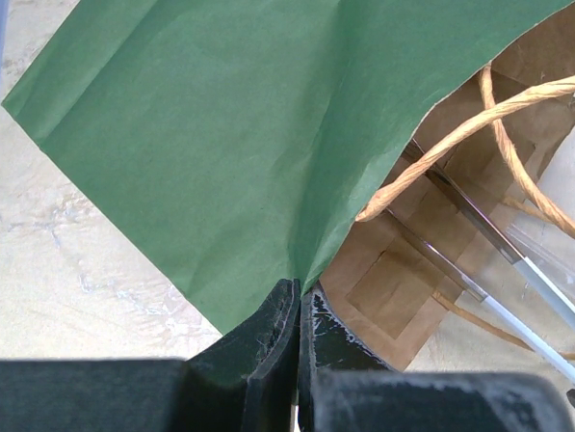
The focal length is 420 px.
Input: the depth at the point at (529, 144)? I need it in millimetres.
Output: I'd estimate 228 mm.
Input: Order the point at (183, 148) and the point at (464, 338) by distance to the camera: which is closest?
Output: The point at (183, 148) is nearer the lens.
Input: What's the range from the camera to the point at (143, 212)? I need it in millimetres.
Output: The depth is 229 mm.
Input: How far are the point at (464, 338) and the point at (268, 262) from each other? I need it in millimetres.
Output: Around 171 mm.
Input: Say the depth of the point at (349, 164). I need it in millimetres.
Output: Estimated at 138 mm.
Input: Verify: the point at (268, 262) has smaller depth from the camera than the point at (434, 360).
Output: Yes.
